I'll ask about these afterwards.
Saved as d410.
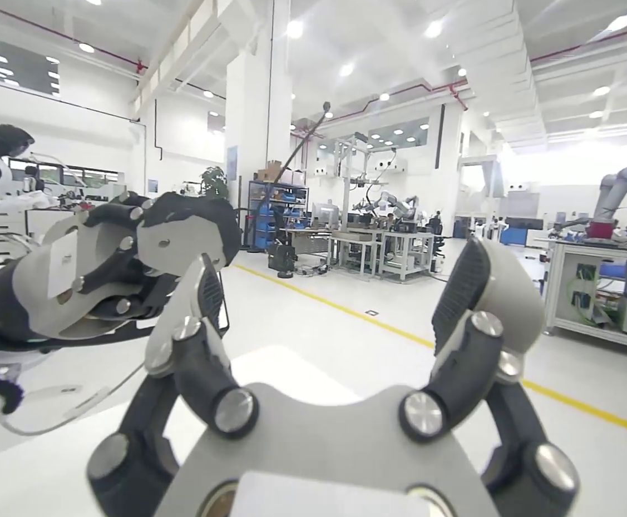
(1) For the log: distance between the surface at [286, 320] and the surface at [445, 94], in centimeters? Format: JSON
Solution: {"answer_cm": 688}
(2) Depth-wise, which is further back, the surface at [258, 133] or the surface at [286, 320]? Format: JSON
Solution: {"answer": "surface at [258, 133]"}
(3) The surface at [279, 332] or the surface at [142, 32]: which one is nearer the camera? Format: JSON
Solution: {"answer": "surface at [279, 332]"}
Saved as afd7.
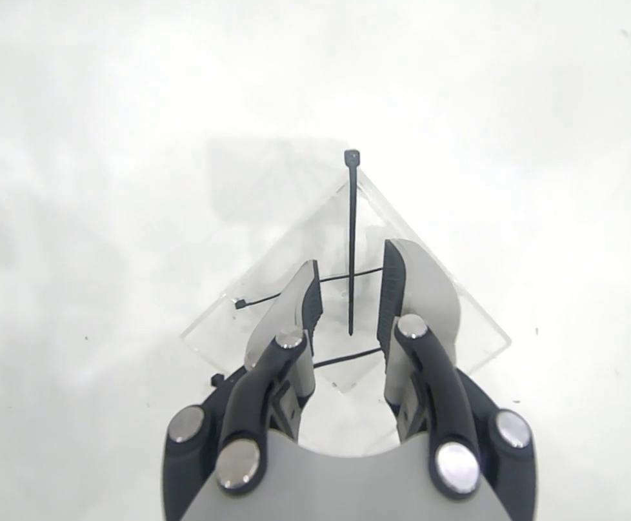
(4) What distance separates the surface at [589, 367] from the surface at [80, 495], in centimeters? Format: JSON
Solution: {"answer_cm": 32}
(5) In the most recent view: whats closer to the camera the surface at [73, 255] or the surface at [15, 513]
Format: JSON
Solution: {"answer": "surface at [73, 255]"}
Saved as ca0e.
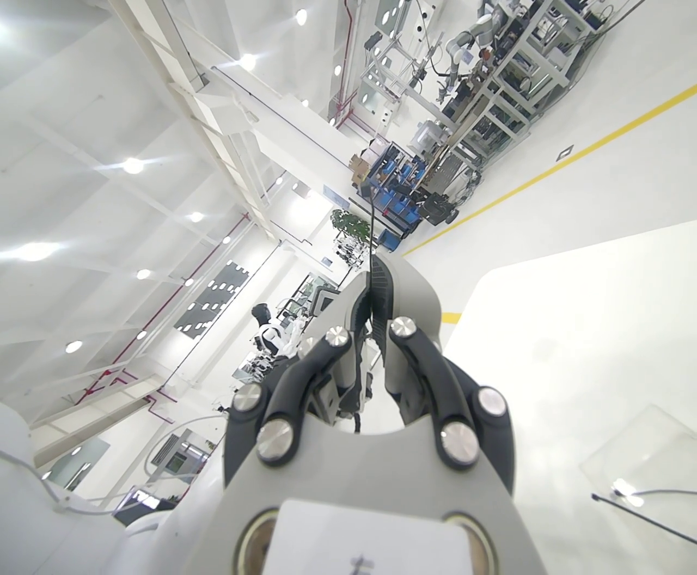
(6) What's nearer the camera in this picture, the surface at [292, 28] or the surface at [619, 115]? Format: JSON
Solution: {"answer": "surface at [619, 115]"}
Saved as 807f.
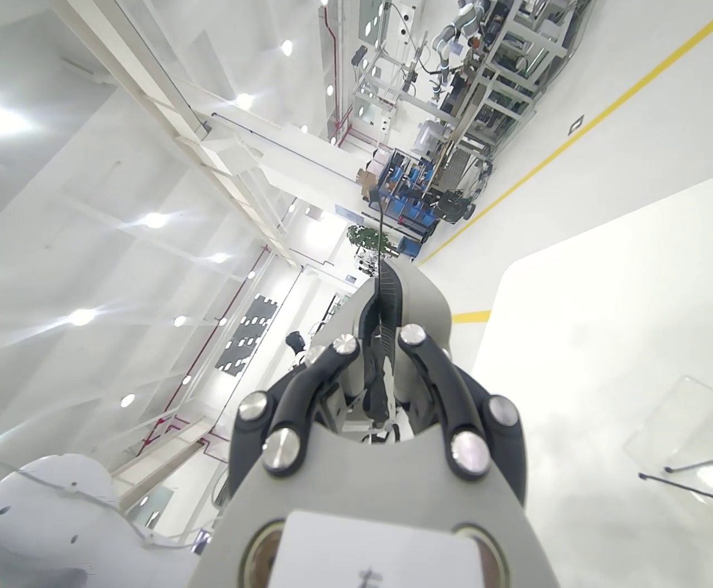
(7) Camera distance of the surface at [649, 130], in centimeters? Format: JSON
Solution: {"answer_cm": 128}
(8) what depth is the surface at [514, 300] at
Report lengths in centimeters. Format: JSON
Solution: {"answer_cm": 59}
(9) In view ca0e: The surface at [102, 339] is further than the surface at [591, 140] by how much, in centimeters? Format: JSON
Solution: {"answer_cm": 315}
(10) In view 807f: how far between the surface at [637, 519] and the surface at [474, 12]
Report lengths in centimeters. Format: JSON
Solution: {"answer_cm": 423}
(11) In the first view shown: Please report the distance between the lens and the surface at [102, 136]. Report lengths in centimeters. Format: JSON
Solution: {"answer_cm": 611}
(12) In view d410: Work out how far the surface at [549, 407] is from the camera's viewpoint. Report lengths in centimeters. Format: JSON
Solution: {"answer_cm": 148}
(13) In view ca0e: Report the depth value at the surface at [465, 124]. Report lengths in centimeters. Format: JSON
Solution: {"answer_cm": 344}
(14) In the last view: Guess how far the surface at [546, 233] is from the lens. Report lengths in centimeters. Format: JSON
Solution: {"answer_cm": 172}
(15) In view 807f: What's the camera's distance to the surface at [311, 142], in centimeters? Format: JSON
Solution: {"answer_cm": 500}
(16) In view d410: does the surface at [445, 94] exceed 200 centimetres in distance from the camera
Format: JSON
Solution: {"answer": true}
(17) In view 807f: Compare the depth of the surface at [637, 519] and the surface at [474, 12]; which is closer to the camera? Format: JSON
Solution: {"answer": "surface at [637, 519]"}
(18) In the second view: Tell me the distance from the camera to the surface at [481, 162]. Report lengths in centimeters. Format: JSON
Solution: {"answer_cm": 13}
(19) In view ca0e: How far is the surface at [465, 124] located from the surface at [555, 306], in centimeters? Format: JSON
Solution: {"answer_cm": 383}
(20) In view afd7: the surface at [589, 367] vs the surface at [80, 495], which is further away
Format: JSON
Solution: {"answer": "surface at [80, 495]"}
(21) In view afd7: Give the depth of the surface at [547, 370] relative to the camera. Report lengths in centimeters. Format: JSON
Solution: {"answer_cm": 15}
